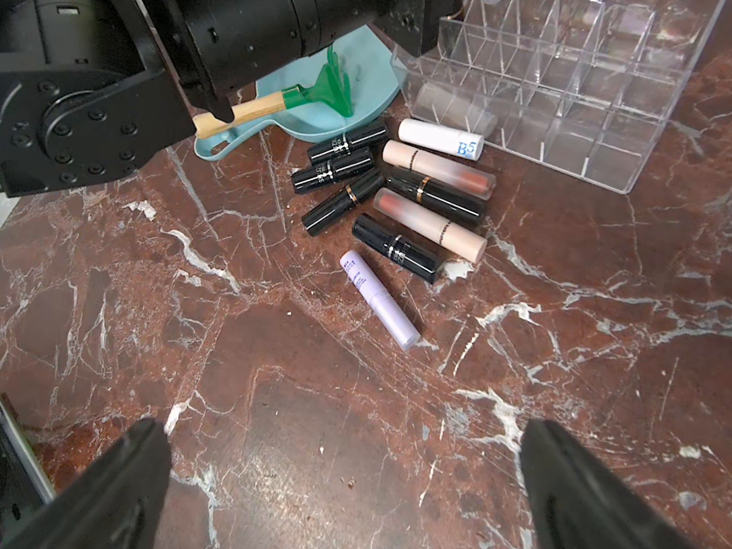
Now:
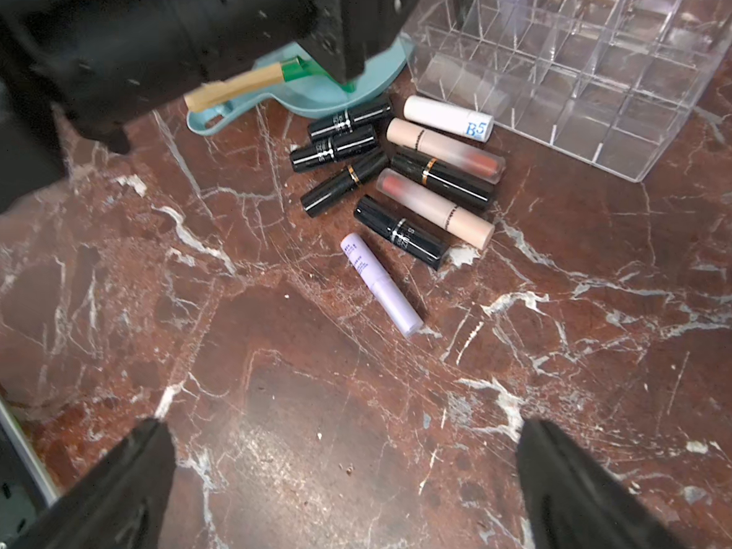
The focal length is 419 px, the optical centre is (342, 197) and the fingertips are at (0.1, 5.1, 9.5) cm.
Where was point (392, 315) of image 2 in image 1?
[390, 329]
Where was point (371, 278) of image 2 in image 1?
[369, 293]
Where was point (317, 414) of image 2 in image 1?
[319, 428]
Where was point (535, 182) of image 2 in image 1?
[525, 197]
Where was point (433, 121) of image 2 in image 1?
[426, 142]
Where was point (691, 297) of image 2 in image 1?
[678, 304]
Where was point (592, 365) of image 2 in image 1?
[584, 373]
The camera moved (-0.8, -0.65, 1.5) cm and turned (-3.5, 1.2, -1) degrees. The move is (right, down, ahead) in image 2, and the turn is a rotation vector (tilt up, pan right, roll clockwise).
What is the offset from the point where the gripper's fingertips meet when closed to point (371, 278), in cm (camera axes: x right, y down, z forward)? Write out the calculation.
In image 1: (369, 293)
Lens distortion: small, but non-square pixels can throw off triangulation
Depth by eye ≈ 30.7 cm
Right of the camera ≈ 2.1 cm
Down from the camera ≈ 5.6 cm
Offset = (right, down, depth) - fingertips = (2.1, 5.6, 30.7) - (0.1, 5.1, 9.5) = (2.0, 0.5, 21.2) cm
Would closing now pinch that exact spot? no
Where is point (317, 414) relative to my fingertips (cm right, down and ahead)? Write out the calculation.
In image 1: (319, 428)
Lens distortion: small
Corrected for the turn = (319, 428) rotated by (3.5, -1.2, 1) degrees = (307, 395)
Parallax in y = 395 - 414 = -19 px
Pixels from centre = 395 - 197 = 198 px
Depth = (focal length × move down - pixels from centre × move ahead) / parallax = (419 × (-0.65) - 198 × 1.5) / (-19) = (-272.35 - 297) / (-19) = -569.35 / (-19) = 30.0 cm
Right of the camera ≈ -1.8 cm
Down from the camera ≈ 14.5 cm
Offset = (right, down, depth) - fingertips = (-1.8, 14.5, 30.0) - (0.1, 5.1, 9.5) = (-1.9, 9.4, 20.5) cm
Would closing now pinch that exact spot? no
